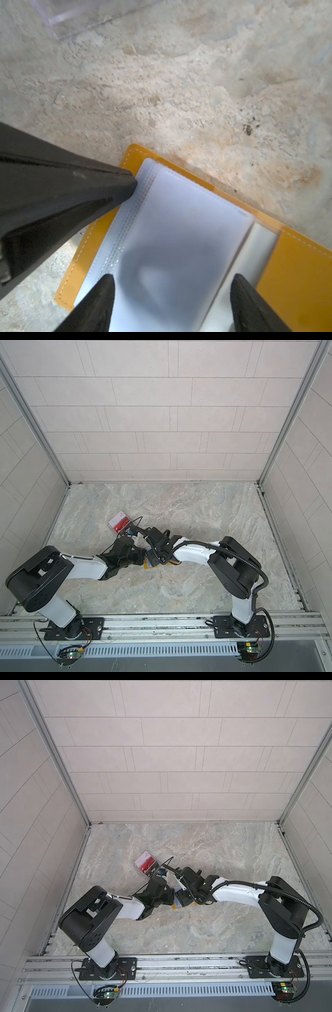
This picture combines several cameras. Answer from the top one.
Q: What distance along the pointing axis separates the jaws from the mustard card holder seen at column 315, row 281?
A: 0.008m
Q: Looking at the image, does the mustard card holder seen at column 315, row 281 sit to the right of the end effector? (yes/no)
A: yes
